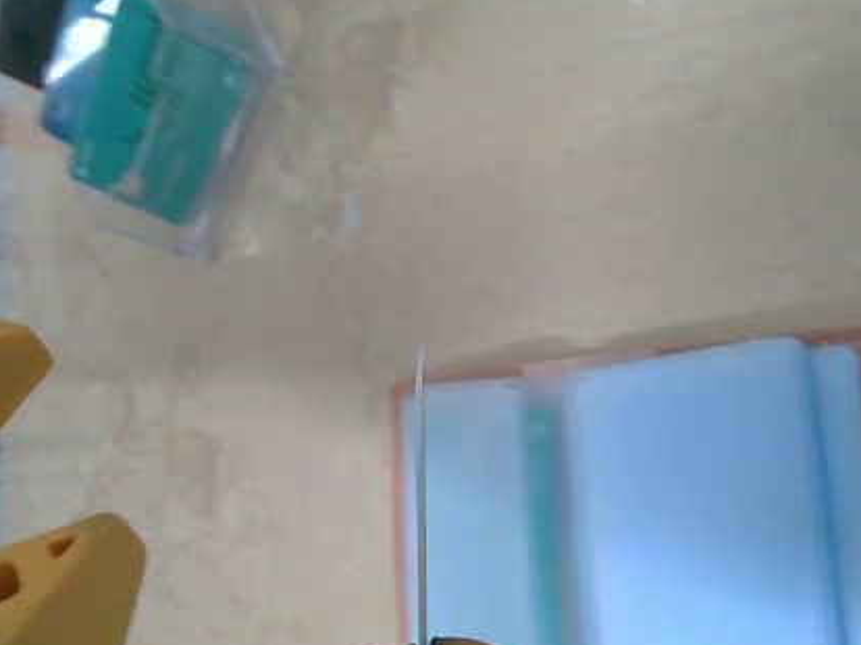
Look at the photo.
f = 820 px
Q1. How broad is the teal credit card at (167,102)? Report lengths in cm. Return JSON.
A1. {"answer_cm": 5.9}

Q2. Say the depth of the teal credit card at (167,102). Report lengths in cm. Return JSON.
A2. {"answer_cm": 34.0}

